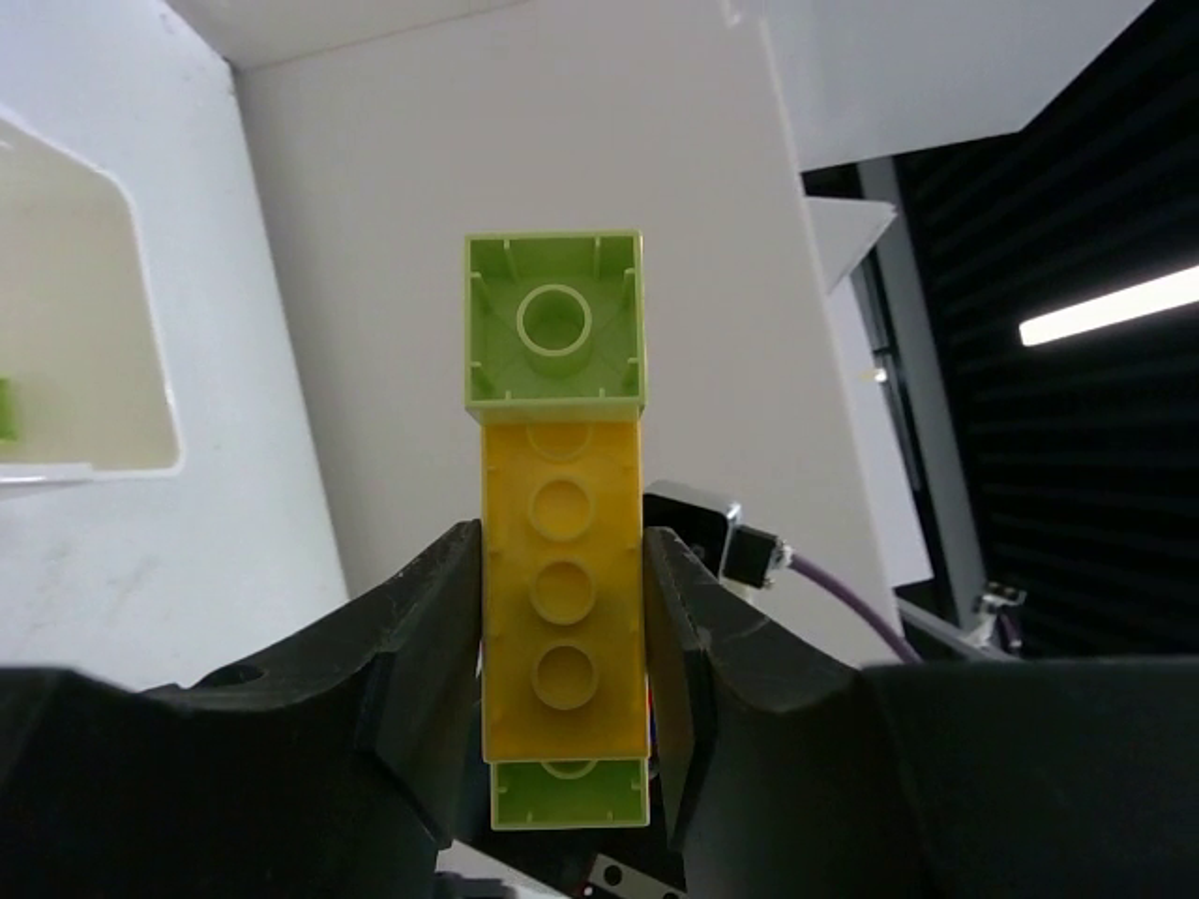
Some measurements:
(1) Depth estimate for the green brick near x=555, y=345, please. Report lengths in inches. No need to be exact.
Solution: That's 5 inches.
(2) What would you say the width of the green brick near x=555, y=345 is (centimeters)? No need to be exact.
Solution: 3 centimeters, roughly.
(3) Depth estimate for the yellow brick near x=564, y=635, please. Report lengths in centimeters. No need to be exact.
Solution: Roughly 14 centimeters from the viewpoint.
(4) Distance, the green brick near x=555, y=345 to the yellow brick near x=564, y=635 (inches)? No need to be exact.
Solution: Around 2 inches, point to point.
